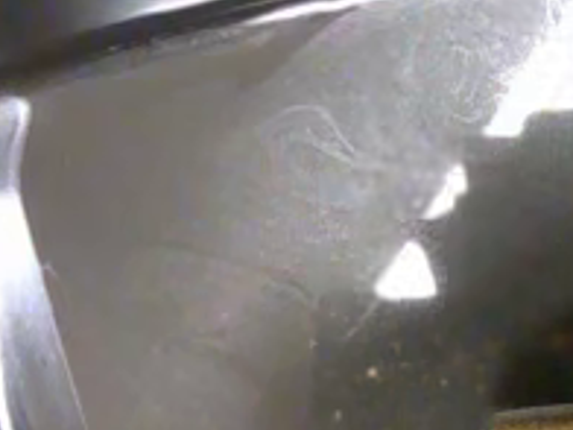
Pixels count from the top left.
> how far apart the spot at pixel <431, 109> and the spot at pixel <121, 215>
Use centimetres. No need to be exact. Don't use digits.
Five centimetres.
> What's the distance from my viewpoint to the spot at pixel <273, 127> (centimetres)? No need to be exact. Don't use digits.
Sixteen centimetres.
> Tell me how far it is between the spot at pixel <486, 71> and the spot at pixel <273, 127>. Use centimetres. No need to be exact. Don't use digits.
Four centimetres.
